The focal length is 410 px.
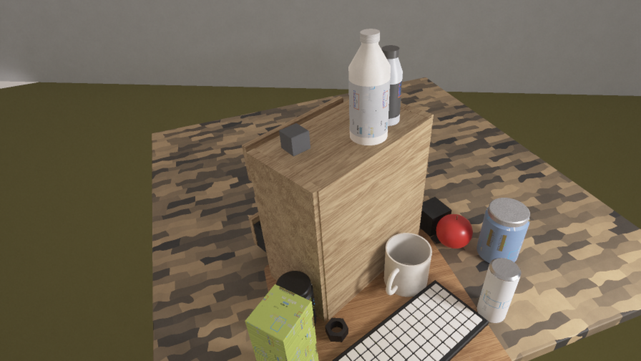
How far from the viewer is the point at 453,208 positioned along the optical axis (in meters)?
1.051

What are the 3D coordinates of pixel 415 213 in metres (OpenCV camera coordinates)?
(0.210, 0.074, 0.898)

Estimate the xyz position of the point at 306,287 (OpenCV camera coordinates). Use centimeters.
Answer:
(-2.5, 19.2, 72.9)

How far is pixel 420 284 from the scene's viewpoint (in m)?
0.827

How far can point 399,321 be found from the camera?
0.780 m

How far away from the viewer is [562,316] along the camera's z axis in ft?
2.586

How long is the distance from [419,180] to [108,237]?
2.144m

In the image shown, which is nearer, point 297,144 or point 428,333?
point 297,144

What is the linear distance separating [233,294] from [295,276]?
0.200 metres

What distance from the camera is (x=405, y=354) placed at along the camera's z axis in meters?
0.727

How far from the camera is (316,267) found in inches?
28.23

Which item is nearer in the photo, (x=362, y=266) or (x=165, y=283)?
(x=362, y=266)

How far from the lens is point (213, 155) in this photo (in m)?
1.319

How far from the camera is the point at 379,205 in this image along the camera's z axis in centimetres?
76.4

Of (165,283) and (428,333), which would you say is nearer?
(428,333)

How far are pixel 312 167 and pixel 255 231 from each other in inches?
12.95

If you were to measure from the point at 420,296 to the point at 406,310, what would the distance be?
44 millimetres
